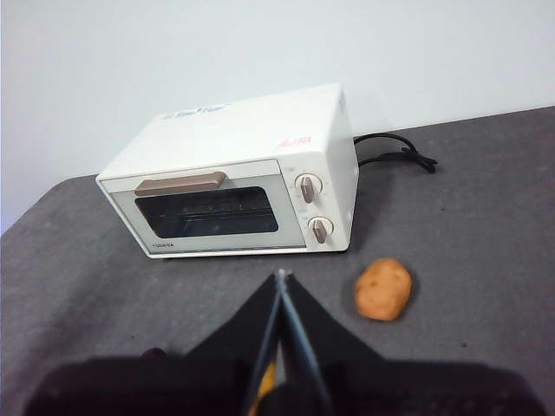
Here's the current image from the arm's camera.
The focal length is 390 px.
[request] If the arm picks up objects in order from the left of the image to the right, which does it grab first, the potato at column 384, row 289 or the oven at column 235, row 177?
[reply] the oven
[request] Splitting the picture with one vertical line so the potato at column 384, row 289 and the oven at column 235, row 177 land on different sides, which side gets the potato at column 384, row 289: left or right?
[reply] right
